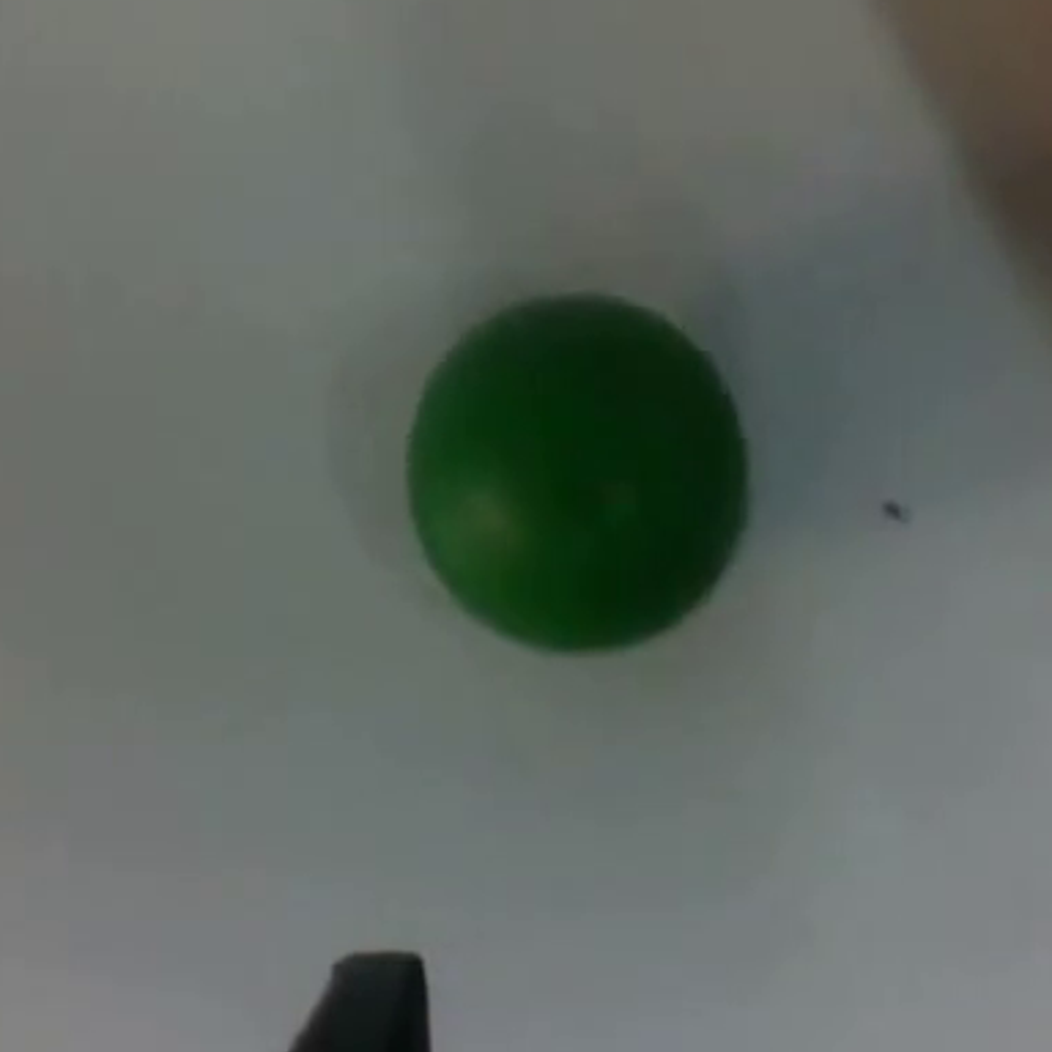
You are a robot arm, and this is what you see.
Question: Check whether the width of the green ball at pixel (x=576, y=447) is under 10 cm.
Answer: yes

